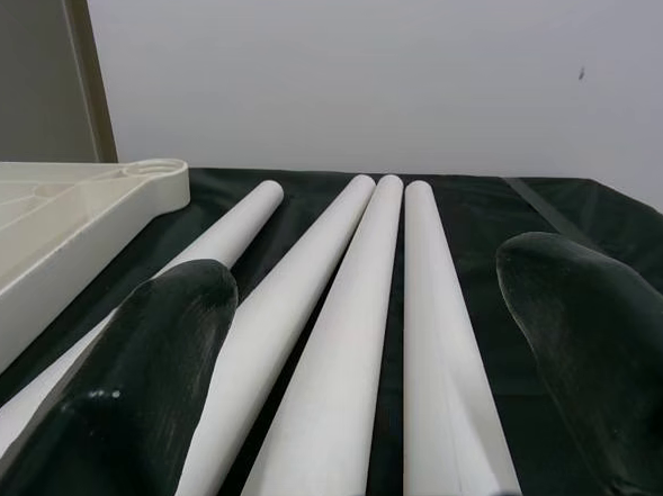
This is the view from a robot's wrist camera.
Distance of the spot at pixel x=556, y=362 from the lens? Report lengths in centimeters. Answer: 7.9
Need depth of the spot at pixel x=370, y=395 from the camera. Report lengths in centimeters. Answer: 17.9
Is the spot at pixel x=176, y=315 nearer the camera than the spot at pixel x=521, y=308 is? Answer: yes
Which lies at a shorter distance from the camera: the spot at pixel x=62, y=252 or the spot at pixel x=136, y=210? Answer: spot at pixel x=62, y=252
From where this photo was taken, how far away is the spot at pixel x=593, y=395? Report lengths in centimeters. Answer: 7.0
